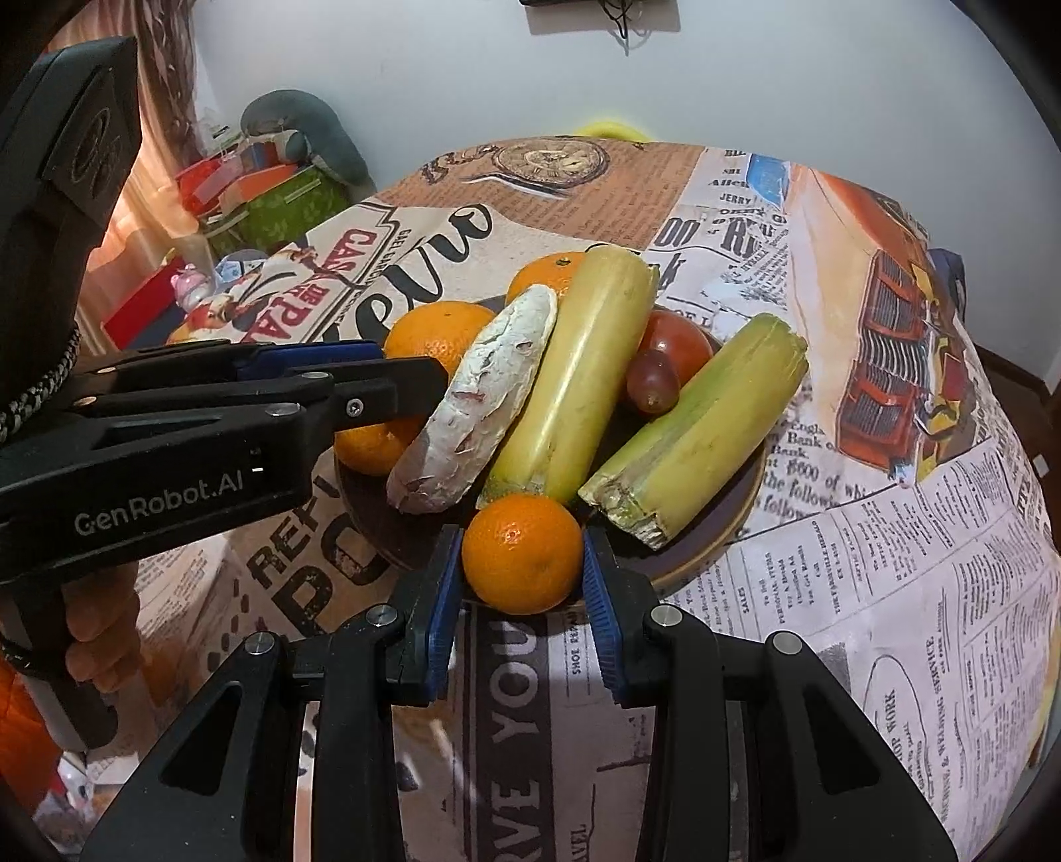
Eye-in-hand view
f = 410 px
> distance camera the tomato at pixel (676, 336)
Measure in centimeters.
15.6 cm
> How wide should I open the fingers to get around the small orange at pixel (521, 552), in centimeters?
3.3 cm
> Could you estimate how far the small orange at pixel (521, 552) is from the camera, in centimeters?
10.3 cm
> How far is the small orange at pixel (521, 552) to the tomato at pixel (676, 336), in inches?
4.3 in
